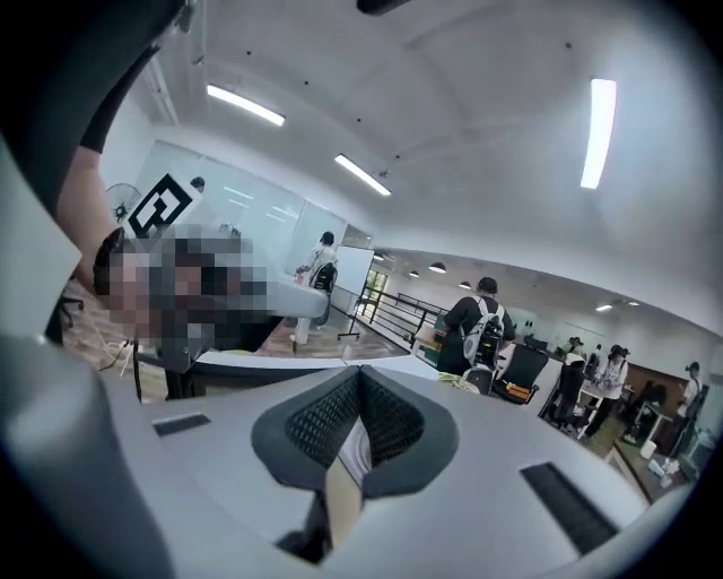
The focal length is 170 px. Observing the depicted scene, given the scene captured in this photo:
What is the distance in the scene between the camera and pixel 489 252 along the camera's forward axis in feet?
8.68

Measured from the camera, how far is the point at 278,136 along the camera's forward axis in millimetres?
2667

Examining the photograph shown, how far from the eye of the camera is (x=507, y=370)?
193.1 cm

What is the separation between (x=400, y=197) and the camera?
431.4 cm

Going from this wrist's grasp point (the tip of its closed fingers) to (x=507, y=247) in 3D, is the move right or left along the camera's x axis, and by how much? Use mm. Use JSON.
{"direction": "right", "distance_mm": 2529}

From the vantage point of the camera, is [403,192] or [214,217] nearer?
[214,217]

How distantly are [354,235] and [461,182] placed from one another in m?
3.11

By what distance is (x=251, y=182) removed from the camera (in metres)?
2.75

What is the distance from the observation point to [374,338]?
3840 millimetres

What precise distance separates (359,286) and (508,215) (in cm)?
311.6

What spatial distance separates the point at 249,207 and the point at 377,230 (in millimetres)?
3288

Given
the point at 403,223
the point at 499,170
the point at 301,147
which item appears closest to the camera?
the point at 499,170

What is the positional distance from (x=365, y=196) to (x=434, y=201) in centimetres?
176.9

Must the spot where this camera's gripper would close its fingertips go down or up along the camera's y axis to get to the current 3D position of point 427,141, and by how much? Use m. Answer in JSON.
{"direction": "up", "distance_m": 2.598}

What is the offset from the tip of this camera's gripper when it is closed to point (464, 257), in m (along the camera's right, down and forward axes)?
(1.960, -0.595, 2.879)

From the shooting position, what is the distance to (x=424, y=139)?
238.8 cm

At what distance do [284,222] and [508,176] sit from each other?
14.567 feet

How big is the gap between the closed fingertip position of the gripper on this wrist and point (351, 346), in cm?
312.2

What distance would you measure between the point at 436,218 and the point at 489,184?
132.2 cm

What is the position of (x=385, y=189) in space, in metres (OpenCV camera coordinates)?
(0.429, -1.802, 2.956)

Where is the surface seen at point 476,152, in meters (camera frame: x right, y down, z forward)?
(1.878, -2.214, 2.105)

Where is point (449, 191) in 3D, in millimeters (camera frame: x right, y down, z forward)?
(1951, -2127, 3367)

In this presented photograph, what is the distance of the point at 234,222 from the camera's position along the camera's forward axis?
2.78m

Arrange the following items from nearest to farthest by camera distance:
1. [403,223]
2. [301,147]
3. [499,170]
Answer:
[499,170] < [301,147] < [403,223]

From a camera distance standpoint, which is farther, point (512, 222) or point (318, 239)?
point (318, 239)

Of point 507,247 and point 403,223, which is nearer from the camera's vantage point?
point 507,247

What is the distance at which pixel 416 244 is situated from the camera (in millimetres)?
3814
